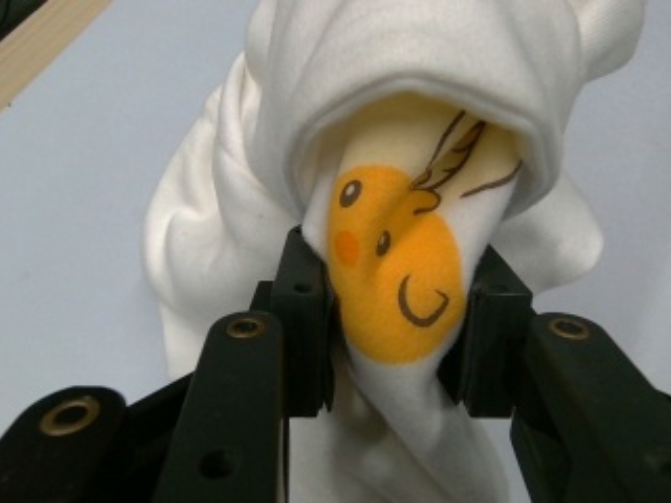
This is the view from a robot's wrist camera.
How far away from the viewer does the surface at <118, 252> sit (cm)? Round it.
approximately 23 cm
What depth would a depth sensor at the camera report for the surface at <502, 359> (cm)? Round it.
approximately 8 cm
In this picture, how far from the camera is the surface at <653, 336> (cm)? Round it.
approximately 18 cm
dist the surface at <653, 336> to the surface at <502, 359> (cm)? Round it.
approximately 13 cm
